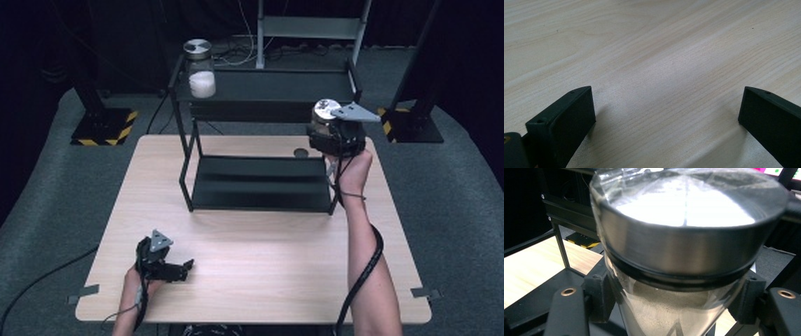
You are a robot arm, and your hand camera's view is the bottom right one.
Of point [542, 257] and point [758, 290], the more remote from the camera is point [542, 257].
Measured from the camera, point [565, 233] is 66.8 inches away.
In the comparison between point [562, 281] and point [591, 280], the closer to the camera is point [591, 280].
